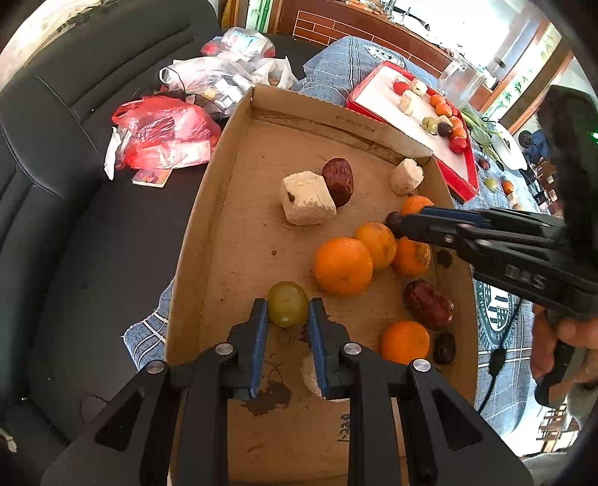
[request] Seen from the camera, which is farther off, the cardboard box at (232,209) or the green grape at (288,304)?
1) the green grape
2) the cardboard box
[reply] 2
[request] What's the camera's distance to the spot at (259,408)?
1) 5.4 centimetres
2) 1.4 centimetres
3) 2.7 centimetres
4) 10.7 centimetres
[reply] 4
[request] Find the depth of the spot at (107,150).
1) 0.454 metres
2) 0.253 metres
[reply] 1
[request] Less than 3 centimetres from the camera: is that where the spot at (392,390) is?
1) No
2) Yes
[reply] 1
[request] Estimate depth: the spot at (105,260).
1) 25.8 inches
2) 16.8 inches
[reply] 2
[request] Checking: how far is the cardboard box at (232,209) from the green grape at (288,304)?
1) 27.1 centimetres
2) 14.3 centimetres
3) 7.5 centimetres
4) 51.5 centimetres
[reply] 3
